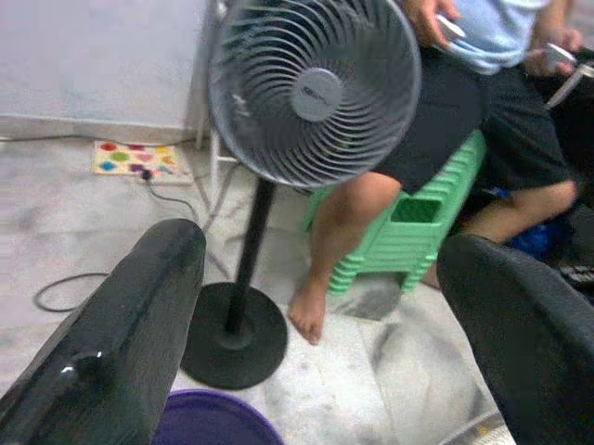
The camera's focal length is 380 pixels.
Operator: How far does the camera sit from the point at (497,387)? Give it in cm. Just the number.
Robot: 7.9
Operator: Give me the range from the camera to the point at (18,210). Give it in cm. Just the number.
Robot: 101.2
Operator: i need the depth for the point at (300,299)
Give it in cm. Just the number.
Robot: 102.8
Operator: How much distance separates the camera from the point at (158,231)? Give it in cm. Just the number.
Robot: 8.8
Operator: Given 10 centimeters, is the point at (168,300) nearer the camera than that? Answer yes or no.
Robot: yes
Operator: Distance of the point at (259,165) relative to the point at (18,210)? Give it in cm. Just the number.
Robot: 88.2
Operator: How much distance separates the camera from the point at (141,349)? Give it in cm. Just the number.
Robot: 6.3
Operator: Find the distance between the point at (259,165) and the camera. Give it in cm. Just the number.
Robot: 49.0
